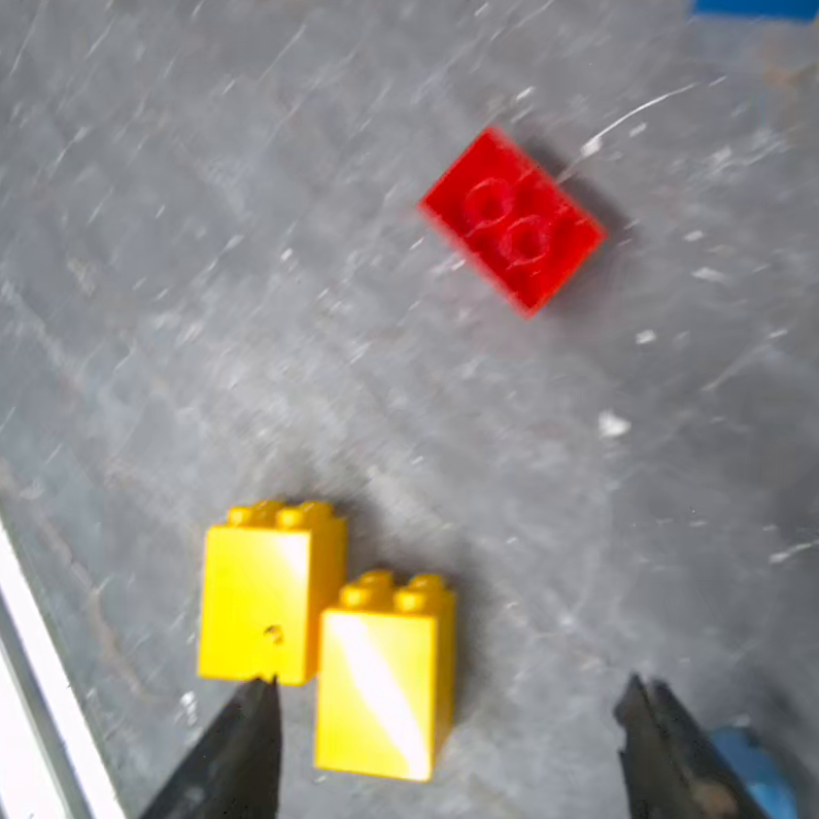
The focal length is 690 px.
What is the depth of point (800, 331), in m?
0.206
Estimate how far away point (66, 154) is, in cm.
26.4
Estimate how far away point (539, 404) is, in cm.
21.7
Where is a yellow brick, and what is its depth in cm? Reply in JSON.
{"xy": [276, 554], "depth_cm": 19.6}
